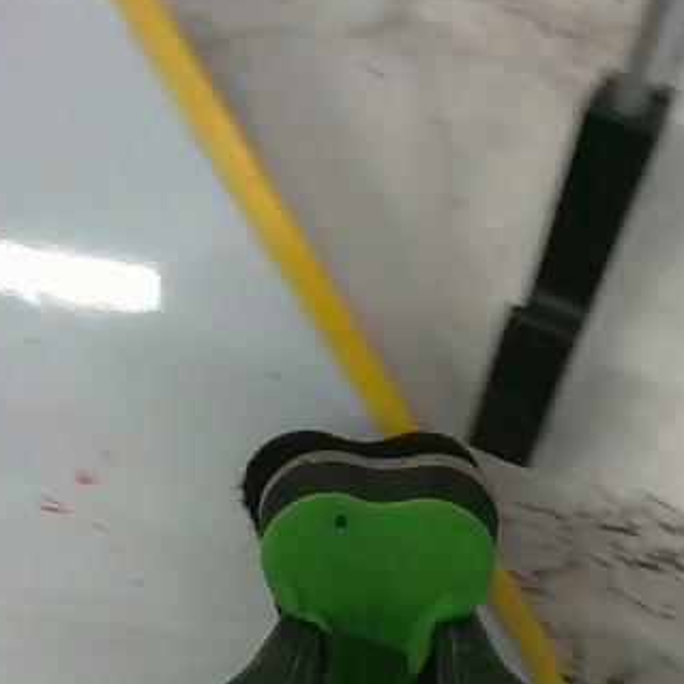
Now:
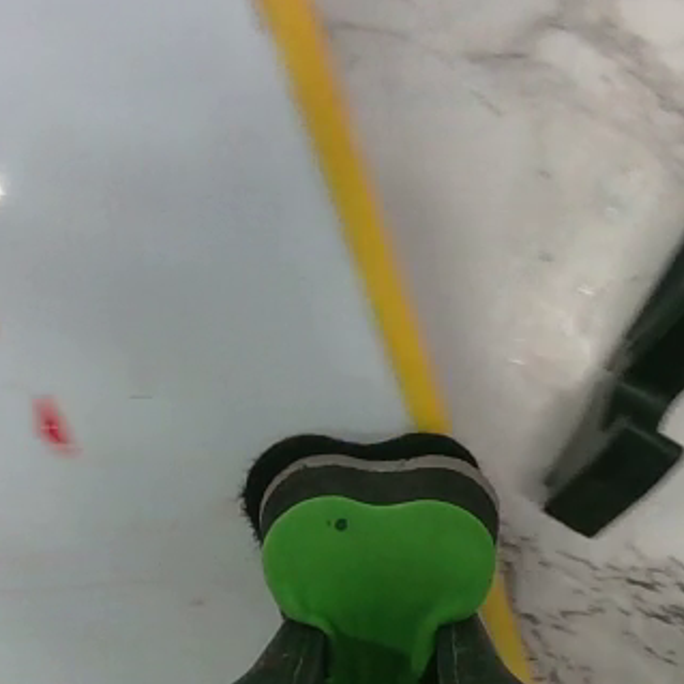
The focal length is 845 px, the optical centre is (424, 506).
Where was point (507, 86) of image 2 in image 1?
[389, 51]
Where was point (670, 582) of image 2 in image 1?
[650, 523]
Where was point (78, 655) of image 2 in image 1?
[43, 658]
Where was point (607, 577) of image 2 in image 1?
[577, 526]
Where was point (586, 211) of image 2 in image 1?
[485, 148]
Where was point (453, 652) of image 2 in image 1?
on the gripper
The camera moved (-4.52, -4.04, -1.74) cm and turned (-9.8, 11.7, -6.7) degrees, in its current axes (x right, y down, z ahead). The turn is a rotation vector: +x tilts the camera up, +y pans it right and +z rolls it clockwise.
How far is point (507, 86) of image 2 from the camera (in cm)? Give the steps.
Same point in image 1: (389, 51)
Lens distortion: small
Without the rotation = (389, 51) rotated by (9.8, -11.7, 6.7) degrees = (269, -184)
Shift in y = -184 - 86 = -270 px
Pixels from centre = -184 - 506 = -690 px
Depth = (focal length * move down - pixels from centre * move ahead) / shift = (845 * (-4.04) - (-690) * (-1.74)) / (-270) = (-3413.8 - 1200.6) / (-270) = -4614.4 / (-270) = 17.1 cm
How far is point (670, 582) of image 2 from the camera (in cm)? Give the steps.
Same point in image 1: (650, 523)
Lens distortion: small
Without the rotation = (650, 523) rotated by (9.8, -11.7, 6.7) degrees = (478, 395)
Shift in x = 478 - 670 = -192 px
Pixels from centre = 478 - 424 = 54 px
Depth = (focal length * move right - pixels from centre * move ahead) / shift = (845 * (-4.52) - 54 * (-1.74)) / (-192) = (-3819.4 - (-93.96)) / (-192) = -3725.44 / (-192) = 19.4 cm
